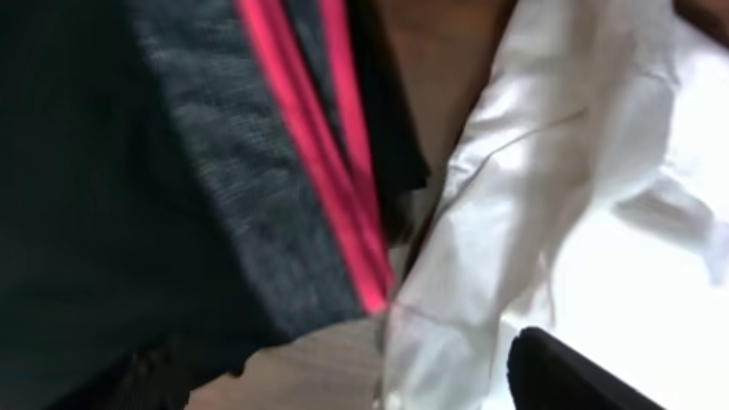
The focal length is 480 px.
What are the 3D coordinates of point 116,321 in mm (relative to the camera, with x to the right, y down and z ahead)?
(-95, 45, 183)

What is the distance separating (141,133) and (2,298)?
0.291 feet

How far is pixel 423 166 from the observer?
0.234 meters

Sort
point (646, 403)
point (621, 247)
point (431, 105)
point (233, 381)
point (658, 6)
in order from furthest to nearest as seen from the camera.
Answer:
point (233, 381) > point (431, 105) > point (621, 247) > point (658, 6) > point (646, 403)

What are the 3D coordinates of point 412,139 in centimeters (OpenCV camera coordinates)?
(2.3, -3.1, 23.1)

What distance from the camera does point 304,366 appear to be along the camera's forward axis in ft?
0.909

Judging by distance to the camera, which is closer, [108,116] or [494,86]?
[108,116]

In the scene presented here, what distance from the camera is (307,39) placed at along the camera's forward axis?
0.172 meters

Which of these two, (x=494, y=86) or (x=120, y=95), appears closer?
(x=120, y=95)

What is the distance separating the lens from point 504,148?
8.12 inches

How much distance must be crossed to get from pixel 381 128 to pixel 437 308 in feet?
0.276

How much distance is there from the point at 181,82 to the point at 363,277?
0.326 feet

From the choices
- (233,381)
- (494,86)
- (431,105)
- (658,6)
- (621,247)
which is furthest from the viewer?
(233,381)

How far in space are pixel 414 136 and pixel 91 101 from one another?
13.7 cm

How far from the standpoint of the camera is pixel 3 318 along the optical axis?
0.609ft

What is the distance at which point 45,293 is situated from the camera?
0.587 feet

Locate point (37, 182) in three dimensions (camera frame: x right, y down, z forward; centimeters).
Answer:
(-11.3, -0.8, 16.2)

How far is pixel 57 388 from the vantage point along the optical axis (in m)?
0.198

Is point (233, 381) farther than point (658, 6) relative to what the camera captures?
Yes

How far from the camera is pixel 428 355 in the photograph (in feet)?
0.696

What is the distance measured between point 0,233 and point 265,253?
0.094 meters

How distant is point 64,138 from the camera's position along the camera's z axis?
0.160 m

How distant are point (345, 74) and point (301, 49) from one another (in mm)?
21
